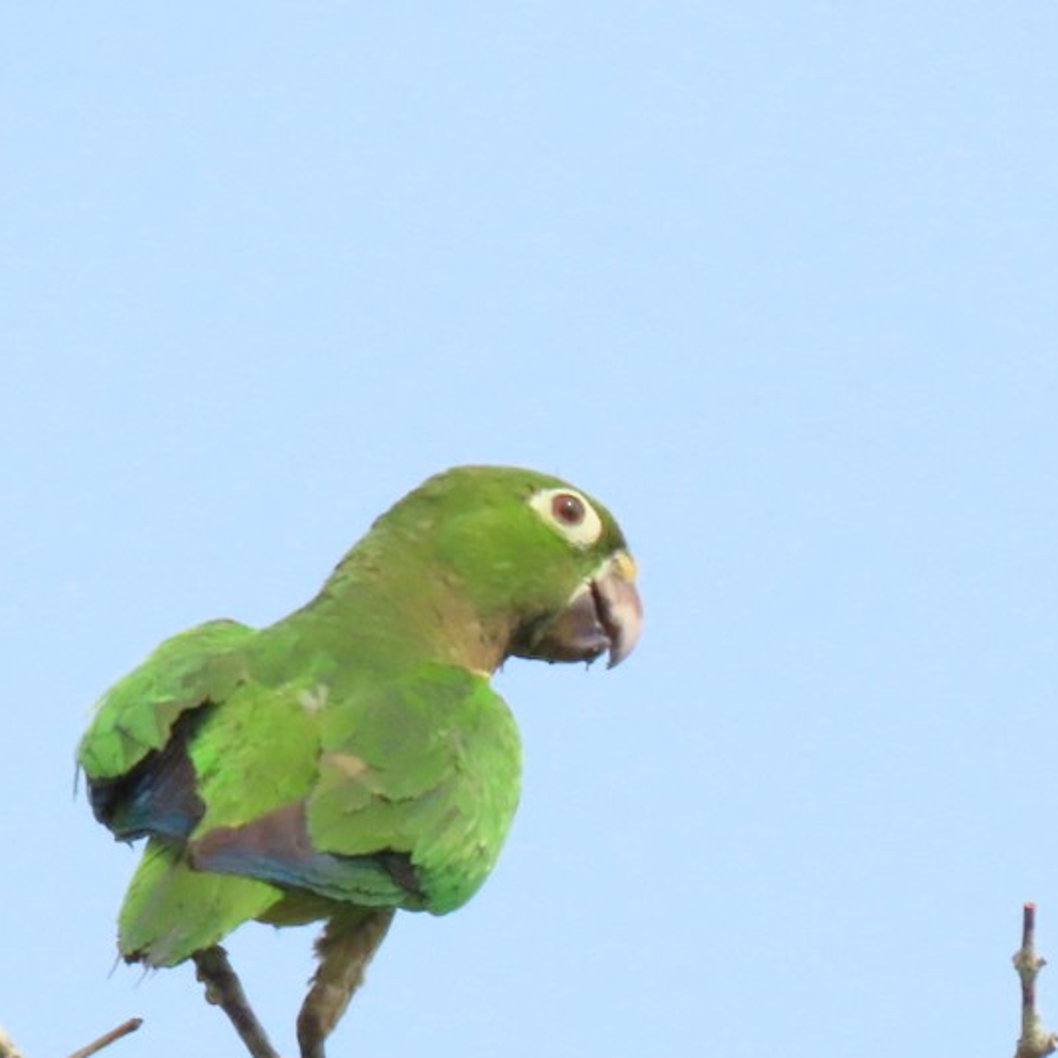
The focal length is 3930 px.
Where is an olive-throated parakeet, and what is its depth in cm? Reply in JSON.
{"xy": [350, 737], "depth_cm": 107.0}
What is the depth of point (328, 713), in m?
1.081
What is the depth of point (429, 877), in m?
1.053
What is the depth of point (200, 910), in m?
0.985
